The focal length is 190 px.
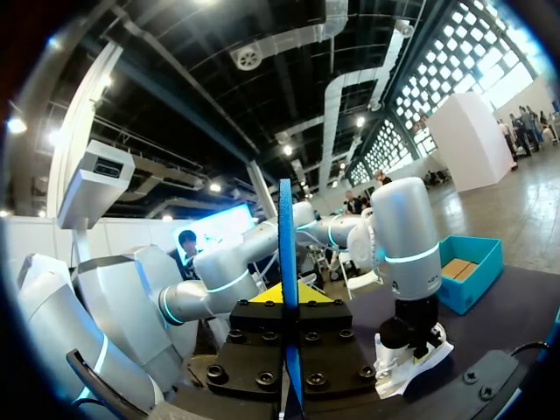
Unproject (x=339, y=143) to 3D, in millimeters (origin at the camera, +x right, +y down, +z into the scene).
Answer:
(2035, -3044, 7288)

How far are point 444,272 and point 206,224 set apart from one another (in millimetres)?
2308

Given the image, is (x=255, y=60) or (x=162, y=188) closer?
(x=255, y=60)

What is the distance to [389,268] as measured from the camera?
253mm

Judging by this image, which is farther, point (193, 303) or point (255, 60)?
point (255, 60)

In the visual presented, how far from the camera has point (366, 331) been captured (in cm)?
61.5

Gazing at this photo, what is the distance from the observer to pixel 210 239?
204.6 centimetres

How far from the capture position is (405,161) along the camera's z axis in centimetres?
629.6

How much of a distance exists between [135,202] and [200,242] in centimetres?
466.2

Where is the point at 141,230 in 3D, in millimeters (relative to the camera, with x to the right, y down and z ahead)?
(-2561, 261, 2348)

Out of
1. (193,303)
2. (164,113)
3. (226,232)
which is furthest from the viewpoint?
(164,113)

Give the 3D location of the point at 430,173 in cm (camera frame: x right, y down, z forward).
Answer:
(537.4, -162.0, 559.5)

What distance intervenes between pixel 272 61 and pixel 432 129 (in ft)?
17.220

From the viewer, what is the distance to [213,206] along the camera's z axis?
21.472 ft

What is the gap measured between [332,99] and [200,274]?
20.396 ft

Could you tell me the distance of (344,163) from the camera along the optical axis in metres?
7.621

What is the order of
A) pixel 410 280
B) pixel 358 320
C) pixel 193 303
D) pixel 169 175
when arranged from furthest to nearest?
pixel 169 175 > pixel 358 320 > pixel 193 303 > pixel 410 280

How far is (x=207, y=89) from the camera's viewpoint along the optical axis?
3.446m

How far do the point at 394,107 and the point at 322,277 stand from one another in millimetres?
7123

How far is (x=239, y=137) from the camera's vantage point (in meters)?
5.473

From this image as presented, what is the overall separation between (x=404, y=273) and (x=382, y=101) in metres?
8.244

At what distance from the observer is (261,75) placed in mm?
3769

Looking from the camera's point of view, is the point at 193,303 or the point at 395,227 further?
the point at 193,303
